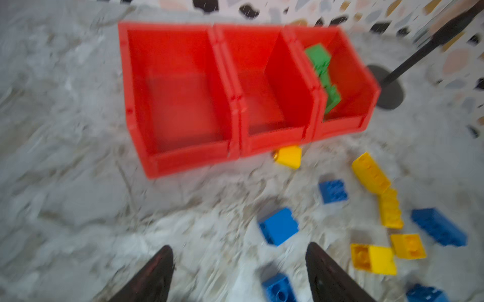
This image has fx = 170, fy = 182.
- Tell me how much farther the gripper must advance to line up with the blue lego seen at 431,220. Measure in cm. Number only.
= 13.8
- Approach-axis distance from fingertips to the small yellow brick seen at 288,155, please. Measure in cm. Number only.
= 18.2
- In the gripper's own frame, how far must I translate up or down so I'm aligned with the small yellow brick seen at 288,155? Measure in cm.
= down 2.8
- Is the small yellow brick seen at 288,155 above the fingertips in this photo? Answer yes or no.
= Yes
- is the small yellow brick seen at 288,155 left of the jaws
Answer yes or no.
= No
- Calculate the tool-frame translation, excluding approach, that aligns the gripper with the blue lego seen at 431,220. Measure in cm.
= right 31.4, down 11.7
